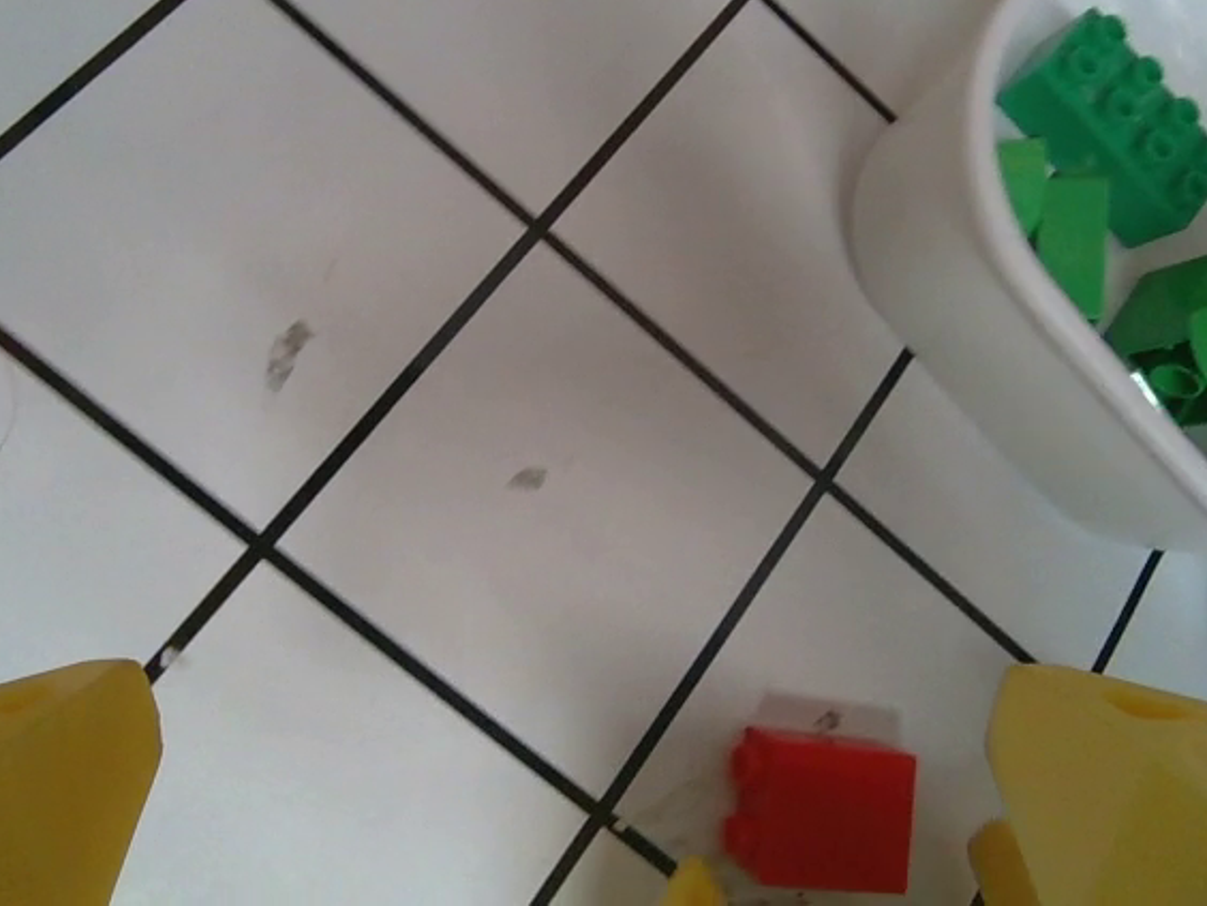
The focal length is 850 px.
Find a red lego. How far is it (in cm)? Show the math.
Pixel: (818, 821)
Edge pixels: (736, 804), (913, 821)
Span in the image = sqrt((913 - 736)**2 + (821 - 804)**2) = 178 px
True span ~ 4.2 cm
Depth = focal length * true span / span in the image = 850 * 4.2 / 178 = 20.1 cm
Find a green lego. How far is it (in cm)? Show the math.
Pixel: (1090, 97)
Edge pixels: (1042, 44), (1195, 212)
Span in the image = sqrt((1195 - 1042)**2 + (212 - 44)**2) = 227 px
True span ~ 6.5 cm
Depth = focal length * true span / span in the image = 850 * 6.5 / 227 = 24.3 cm
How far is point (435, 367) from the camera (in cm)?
20.2
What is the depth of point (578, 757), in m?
0.197
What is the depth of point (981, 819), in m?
0.222
